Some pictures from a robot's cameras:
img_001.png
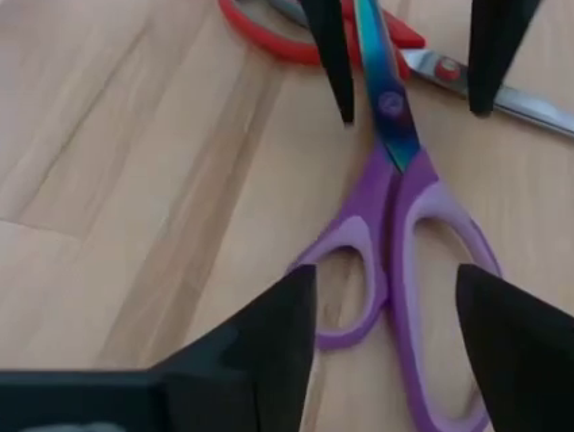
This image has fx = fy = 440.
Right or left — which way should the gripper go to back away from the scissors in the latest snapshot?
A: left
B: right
A

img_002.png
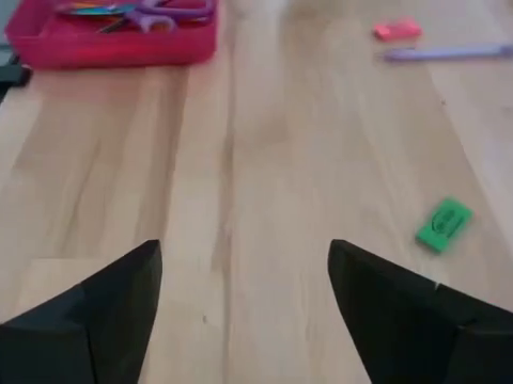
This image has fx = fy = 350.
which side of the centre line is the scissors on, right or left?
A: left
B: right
A

